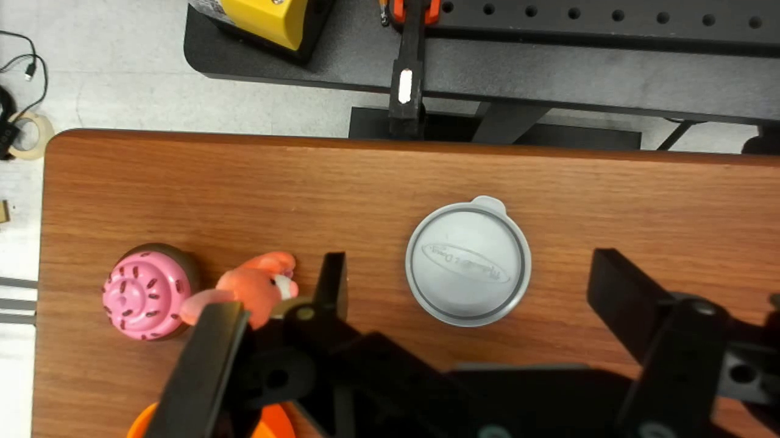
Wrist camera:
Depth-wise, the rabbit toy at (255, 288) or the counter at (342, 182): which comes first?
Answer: The rabbit toy
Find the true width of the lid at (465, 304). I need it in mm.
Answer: Approx. 68 mm
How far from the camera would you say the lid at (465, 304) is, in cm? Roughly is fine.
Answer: Approx. 25 cm
